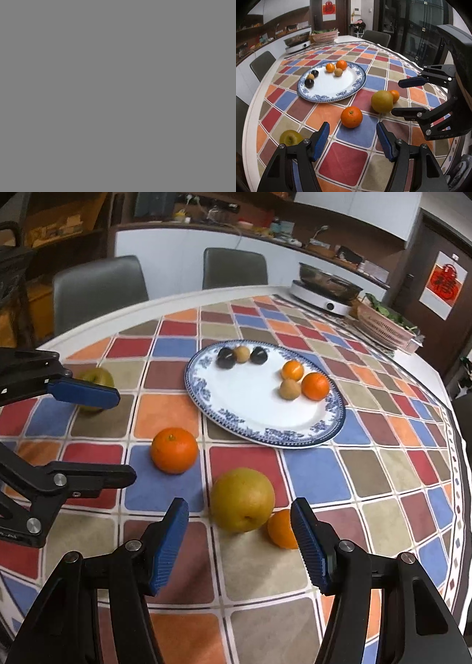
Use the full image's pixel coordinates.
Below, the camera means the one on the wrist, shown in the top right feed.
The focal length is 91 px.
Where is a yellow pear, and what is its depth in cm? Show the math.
Pixel: (382, 101)
Edges: (370, 101), (393, 101)
Size in the image = 393 - 370 = 23 px
Real size: about 4.4 cm
Depth = focal length * real size / size in the image = 91 * 4.4 / 23 = 17.4 cm
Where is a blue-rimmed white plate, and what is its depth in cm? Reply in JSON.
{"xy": [330, 94], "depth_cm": 21.7}
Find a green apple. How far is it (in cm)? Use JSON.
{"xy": [290, 138], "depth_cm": 10.9}
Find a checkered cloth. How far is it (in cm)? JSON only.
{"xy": [345, 162], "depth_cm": 12.4}
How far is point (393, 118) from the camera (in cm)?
18.2
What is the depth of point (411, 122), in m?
0.172
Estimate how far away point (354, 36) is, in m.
1.850
